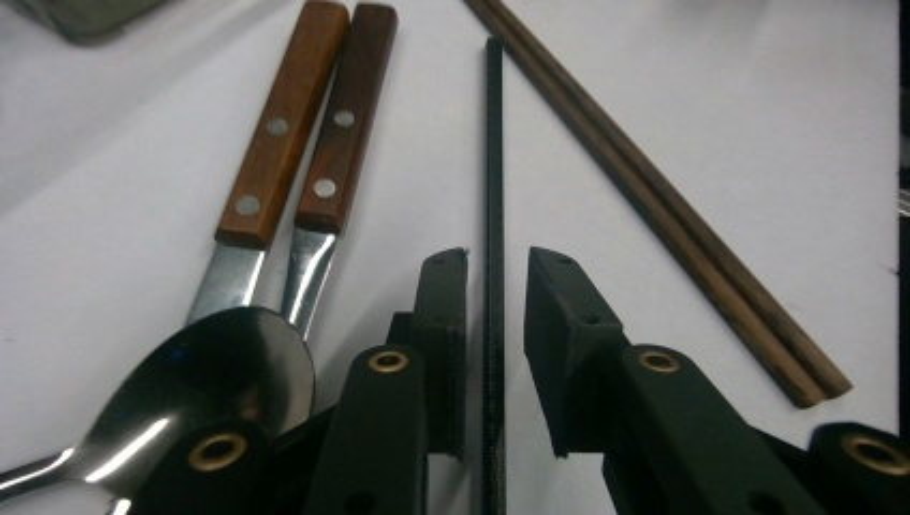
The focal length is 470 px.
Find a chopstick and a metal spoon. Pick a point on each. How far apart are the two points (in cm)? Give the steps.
Chopstick: at (808, 376), depth ≈ 12.4 cm
Metal spoon: at (226, 376), depth ≈ 8.5 cm
Offset in the image plane ≈ 13.7 cm
Depth offset = 12.4 - 8.5 = 3.9 cm
Straight-line distance = √(offset in the image plane² + depth offset²) = √(13.7² + 3.9²) = 14.2 cm
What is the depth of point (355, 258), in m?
0.13
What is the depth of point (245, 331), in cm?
9.3
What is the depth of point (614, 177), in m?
0.15
